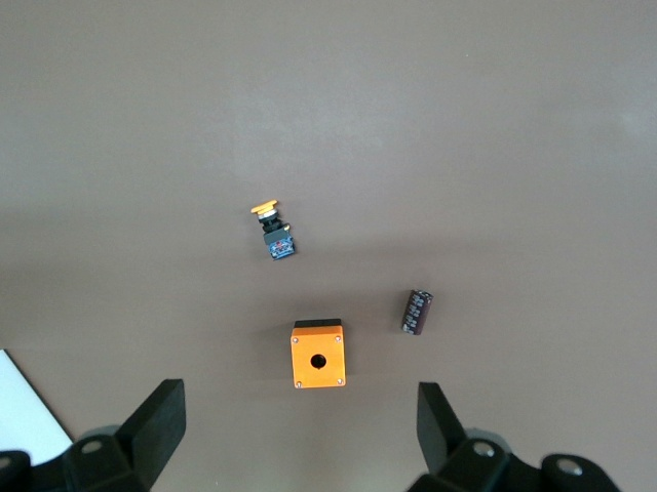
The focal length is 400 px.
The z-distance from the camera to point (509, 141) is 559 mm.
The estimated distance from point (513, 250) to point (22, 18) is 755 mm.
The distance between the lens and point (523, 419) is 631 mm.
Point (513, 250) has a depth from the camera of 585 mm.
